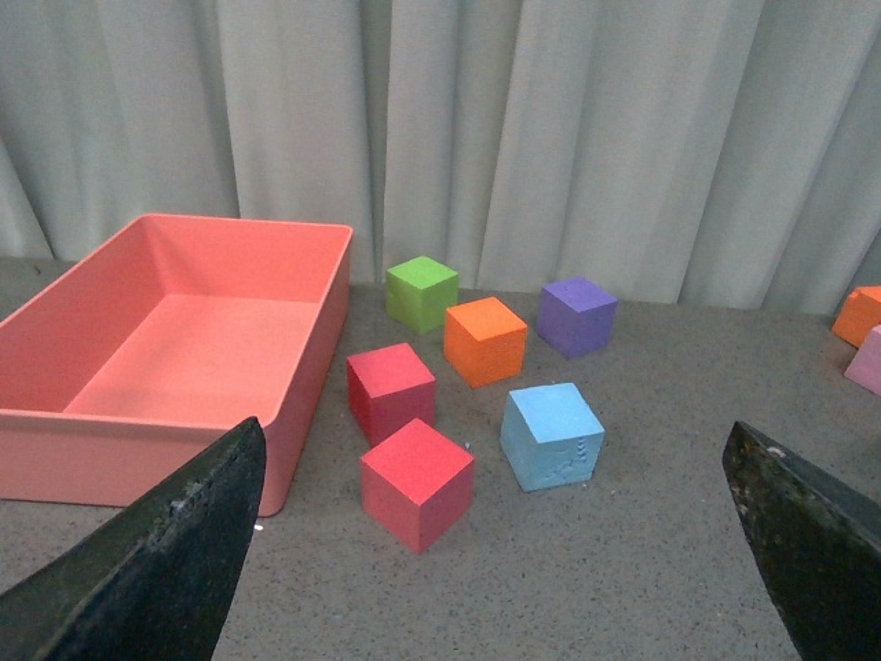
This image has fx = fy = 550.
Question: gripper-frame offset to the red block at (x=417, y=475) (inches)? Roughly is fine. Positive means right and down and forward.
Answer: -1, 8, 8

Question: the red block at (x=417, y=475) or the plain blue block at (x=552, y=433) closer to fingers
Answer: red block

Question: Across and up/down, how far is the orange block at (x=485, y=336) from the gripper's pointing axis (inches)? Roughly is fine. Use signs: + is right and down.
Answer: 1, 8

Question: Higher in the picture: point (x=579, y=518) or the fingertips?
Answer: the fingertips

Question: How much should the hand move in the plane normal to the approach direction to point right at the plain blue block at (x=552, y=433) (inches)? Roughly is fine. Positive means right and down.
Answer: 3, 8

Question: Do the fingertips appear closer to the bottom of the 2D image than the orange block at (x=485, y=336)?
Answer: yes

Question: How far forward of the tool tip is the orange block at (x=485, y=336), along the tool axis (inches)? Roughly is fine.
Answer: 15

